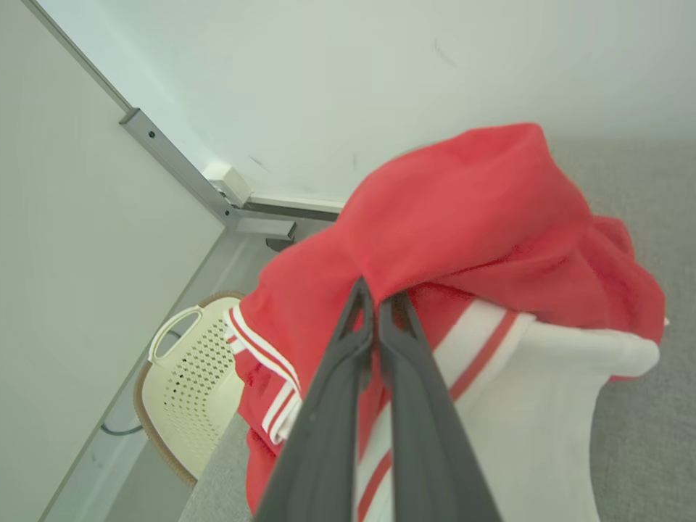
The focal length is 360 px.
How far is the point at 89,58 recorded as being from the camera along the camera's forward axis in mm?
591

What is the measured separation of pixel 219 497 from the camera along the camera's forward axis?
22.3cm

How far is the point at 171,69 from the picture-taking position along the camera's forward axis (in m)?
0.652

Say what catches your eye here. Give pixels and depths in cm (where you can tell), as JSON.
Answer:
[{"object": "cream perforated basket", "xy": [193, 385], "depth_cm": 67.8}, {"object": "garment", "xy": [473, 210]}, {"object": "metal rail", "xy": [176, 164], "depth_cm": 73.3}]

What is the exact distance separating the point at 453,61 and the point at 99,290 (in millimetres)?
690

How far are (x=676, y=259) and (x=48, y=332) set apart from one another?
81.2 cm

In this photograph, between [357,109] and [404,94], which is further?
[357,109]

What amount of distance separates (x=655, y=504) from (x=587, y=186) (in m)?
0.202

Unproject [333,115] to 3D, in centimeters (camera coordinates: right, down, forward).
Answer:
(-2.2, -23.1, 56.9)

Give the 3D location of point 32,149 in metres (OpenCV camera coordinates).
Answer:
(-0.477, -0.169, 0.546)

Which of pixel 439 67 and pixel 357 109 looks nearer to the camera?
pixel 439 67

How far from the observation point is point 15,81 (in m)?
0.518

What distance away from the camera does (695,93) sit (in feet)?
1.040

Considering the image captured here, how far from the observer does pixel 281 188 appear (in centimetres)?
80.8

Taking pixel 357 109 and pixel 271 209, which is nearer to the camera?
pixel 357 109

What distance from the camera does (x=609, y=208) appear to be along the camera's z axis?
0.225 metres

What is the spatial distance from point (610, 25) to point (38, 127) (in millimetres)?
759

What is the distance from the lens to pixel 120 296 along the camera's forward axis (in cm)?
68.6
